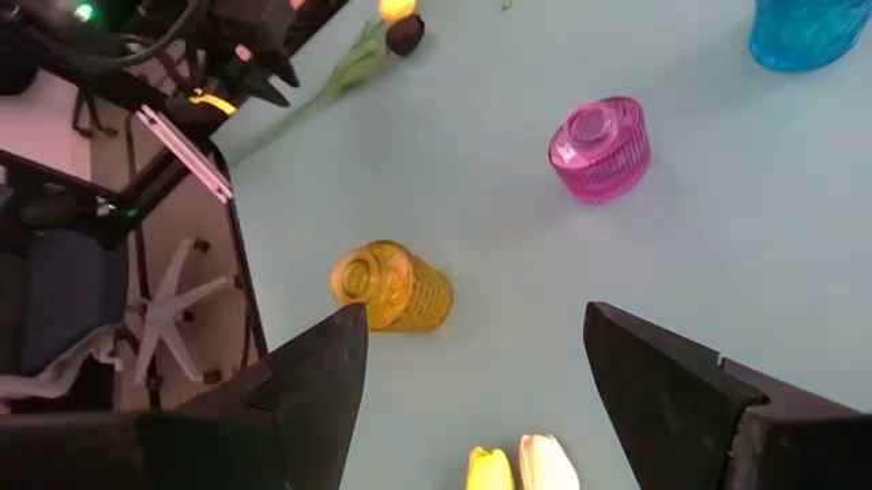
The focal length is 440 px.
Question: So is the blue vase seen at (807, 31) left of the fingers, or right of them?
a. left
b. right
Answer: b.

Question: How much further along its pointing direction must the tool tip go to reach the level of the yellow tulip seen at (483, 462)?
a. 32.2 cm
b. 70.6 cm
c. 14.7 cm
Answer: c.

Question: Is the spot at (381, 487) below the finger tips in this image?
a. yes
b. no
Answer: a.

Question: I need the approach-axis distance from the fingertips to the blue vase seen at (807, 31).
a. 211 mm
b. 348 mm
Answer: a.

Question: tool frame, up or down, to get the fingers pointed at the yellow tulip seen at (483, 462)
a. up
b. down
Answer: b.

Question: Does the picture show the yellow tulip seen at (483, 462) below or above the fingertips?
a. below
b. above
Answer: a.

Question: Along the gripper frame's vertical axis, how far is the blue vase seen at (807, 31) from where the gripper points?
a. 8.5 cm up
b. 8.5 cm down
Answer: a.

